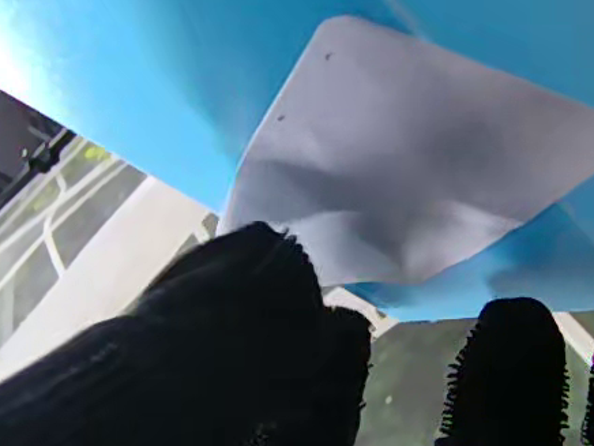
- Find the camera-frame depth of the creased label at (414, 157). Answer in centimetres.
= 10.9
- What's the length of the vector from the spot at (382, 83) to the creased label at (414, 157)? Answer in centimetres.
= 1.3
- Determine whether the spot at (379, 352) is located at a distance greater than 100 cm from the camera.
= No
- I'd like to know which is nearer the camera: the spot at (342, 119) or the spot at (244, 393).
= spot at (244, 393)
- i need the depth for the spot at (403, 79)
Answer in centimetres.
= 10.0
